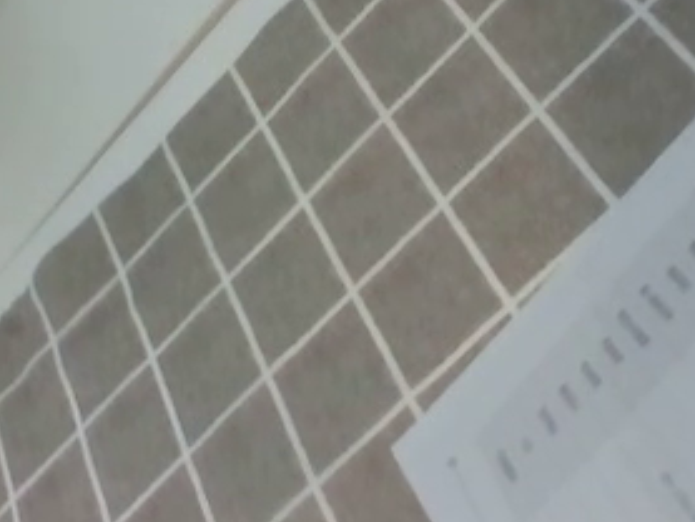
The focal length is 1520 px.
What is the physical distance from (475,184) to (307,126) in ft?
0.306

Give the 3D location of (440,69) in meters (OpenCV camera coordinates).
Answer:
(0.030, -0.063, 0.504)

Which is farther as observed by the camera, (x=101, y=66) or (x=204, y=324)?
(x=101, y=66)

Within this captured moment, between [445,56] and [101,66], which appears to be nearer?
[445,56]

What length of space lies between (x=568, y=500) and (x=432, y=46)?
0.186m

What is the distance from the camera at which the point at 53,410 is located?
1.876ft

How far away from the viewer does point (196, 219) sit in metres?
0.562

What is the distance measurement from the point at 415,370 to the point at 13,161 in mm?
302

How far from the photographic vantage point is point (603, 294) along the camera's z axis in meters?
0.408

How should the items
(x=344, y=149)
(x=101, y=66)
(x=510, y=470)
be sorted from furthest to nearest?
(x=101, y=66), (x=344, y=149), (x=510, y=470)

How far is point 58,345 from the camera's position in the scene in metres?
0.590

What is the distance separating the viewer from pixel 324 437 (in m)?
0.465

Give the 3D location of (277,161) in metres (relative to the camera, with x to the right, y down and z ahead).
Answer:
(-0.025, -0.036, 0.544)

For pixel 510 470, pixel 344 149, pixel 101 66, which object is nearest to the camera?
pixel 510 470

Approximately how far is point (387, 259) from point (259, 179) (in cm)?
8.5

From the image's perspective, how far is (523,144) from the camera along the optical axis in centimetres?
46.2

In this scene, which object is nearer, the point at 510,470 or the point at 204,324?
the point at 510,470

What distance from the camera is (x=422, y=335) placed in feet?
1.492

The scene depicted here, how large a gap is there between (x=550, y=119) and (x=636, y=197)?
51 mm

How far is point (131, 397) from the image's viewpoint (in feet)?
1.776

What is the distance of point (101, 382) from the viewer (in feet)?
1.832

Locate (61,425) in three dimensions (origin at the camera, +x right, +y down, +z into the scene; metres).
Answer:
(-0.107, 0.062, 0.564)

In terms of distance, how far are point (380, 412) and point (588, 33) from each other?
0.425 feet
